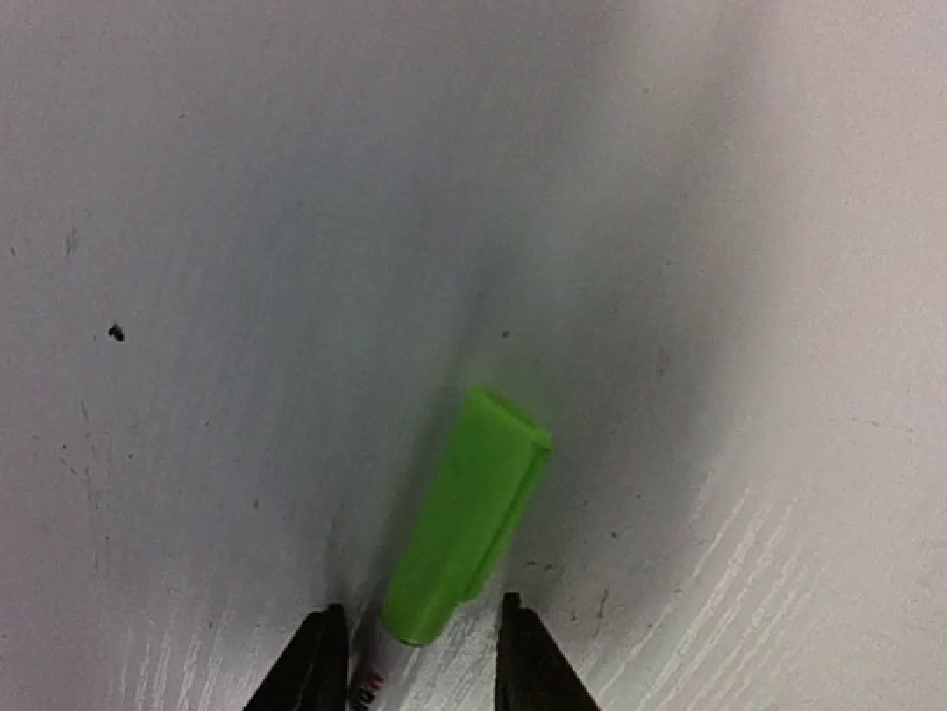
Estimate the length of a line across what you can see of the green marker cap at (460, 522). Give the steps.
True span ≈ 1.4 cm
Edges: (422, 507), (507, 541)
Apparent span = √((507 - 422)² + (541 - 507)²) = 92 px
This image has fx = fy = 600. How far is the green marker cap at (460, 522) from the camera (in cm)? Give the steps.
Distance = focal length × true span / apparent span = 600 × 1.4 / 92 = 9.1 cm
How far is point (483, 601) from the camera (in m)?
0.095
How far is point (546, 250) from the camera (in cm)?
8.1
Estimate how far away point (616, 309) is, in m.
0.082
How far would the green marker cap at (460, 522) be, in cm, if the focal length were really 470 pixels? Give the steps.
Distance = focal length × true span / apparent span = 470 × 1.4 / 92 = 7.2 cm
